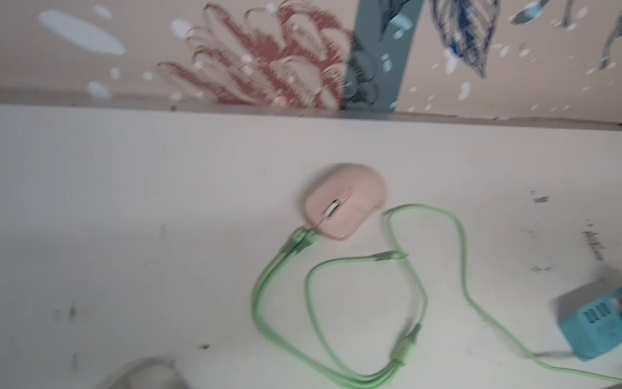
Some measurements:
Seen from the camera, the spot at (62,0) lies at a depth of 16.3 inches.
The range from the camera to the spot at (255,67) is 19.1 inches.
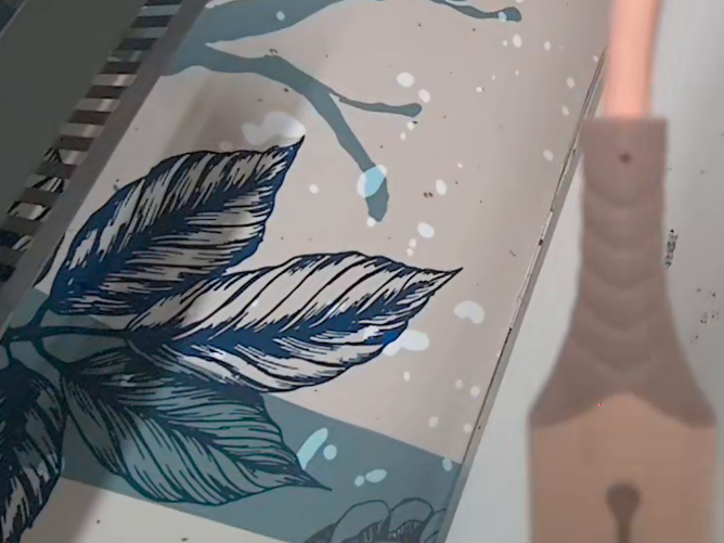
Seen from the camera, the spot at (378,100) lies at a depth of 24.4 inches.
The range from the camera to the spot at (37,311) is 20.8 inches.
